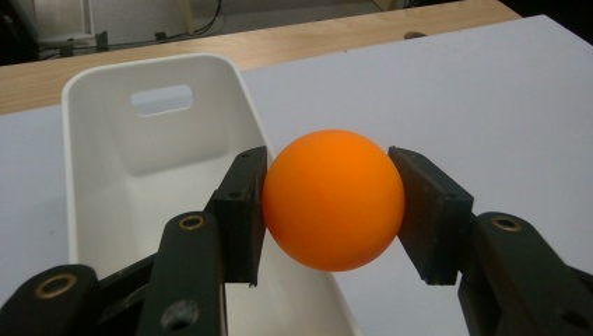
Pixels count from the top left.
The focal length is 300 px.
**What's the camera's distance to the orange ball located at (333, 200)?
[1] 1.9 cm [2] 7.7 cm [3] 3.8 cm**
[2] 7.7 cm

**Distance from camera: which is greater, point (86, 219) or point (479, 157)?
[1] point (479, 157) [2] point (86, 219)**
[1] point (479, 157)

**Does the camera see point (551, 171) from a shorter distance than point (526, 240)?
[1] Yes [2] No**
[2] No

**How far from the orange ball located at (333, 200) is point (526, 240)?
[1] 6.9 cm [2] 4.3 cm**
[2] 4.3 cm

